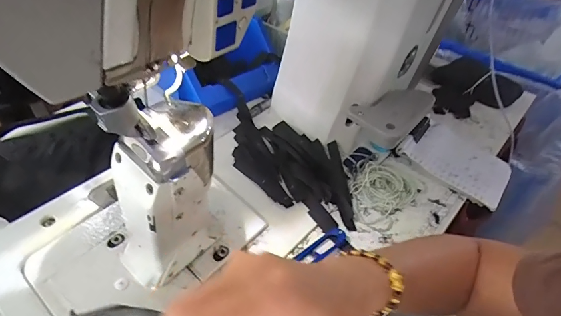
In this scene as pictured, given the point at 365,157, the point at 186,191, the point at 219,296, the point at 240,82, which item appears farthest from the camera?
the point at 240,82

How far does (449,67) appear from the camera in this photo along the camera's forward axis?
0.646 metres

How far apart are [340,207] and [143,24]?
0.338 meters

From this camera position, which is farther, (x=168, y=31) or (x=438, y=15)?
(x=438, y=15)

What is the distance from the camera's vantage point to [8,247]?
376 millimetres

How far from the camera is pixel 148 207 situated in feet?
0.889

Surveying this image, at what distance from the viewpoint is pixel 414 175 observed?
1.676 ft

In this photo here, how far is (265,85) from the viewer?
23.18 inches

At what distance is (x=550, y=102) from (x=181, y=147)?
38.23 inches

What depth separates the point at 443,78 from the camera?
649 mm

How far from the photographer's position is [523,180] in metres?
0.738

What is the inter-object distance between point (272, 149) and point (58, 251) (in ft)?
0.878

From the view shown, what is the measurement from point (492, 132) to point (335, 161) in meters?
0.276

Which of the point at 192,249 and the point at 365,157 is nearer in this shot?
the point at 192,249

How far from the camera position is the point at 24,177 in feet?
1.420

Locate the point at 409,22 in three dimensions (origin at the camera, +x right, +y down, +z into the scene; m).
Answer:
(0.141, -0.148, 0.407)

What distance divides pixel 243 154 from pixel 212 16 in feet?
1.018

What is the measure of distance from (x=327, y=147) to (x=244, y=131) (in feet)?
0.384

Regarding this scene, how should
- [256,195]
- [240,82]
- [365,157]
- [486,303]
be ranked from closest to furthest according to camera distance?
[486,303] → [256,195] → [365,157] → [240,82]

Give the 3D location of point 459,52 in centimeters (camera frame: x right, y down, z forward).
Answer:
(54.7, -32.3, 113.5)

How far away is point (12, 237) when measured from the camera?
38.4 centimetres

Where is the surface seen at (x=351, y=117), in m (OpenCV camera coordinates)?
(0.085, -0.049, 0.444)

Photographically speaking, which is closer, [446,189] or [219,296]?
[219,296]
